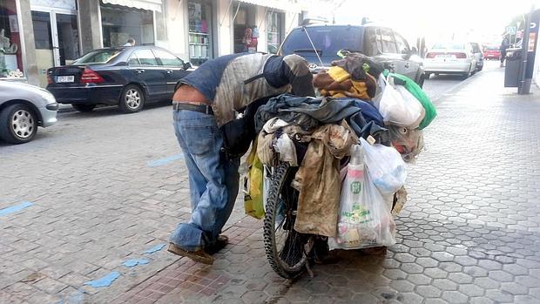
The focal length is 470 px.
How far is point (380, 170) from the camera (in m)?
2.939
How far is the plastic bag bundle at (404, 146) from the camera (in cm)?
348.4
